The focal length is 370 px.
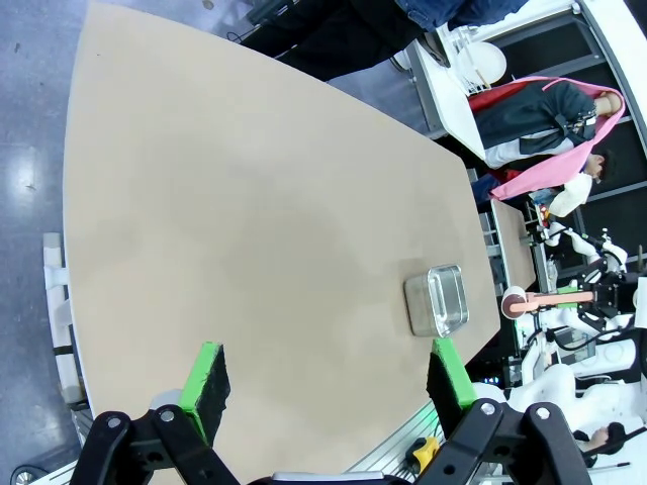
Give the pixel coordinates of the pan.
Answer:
(437, 299)

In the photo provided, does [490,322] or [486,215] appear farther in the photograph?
[486,215]

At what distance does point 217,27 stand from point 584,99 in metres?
1.987

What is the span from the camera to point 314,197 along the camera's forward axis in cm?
50.6

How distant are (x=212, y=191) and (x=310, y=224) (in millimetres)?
154

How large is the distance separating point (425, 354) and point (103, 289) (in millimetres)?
568

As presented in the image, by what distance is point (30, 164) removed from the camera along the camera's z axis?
0.893 m

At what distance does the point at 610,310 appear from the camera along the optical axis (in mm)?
479

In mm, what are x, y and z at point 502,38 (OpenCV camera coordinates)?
(2711, -3152, 4430)

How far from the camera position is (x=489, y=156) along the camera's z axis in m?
1.931

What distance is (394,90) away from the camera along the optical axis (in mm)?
3212

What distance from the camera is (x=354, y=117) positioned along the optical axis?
0.652 metres

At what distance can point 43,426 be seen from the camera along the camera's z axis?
76.4cm

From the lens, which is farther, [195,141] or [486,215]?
[486,215]

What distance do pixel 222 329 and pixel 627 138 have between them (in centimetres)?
529.4

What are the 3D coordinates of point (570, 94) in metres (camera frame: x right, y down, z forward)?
(1.298, -0.806, 1.494)

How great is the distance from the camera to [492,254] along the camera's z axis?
6.553ft

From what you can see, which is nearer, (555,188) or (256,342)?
(256,342)

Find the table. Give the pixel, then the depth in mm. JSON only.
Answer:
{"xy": [254, 223], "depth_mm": 411}
